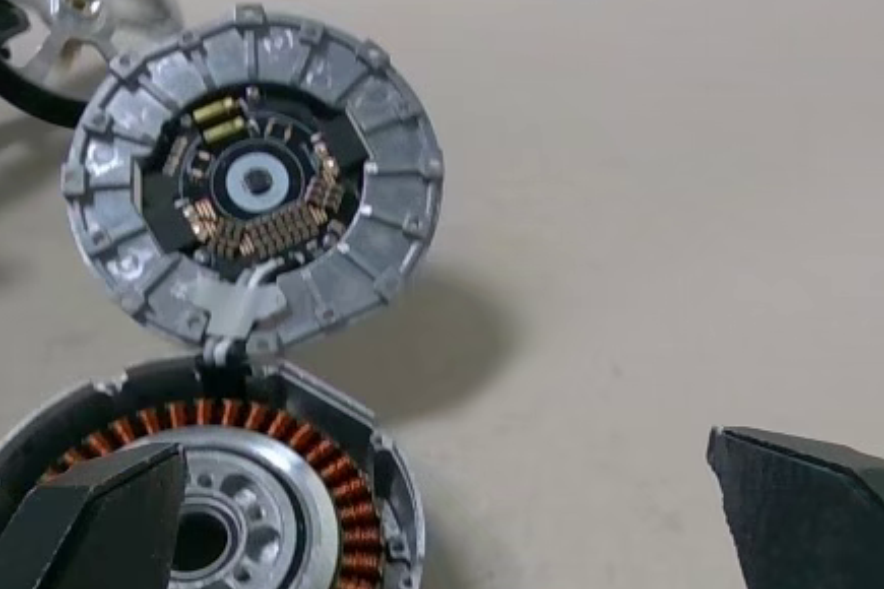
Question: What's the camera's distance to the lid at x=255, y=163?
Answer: 19.8 cm or so.

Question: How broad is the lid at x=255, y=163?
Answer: Around 9.1 cm, I'd say.

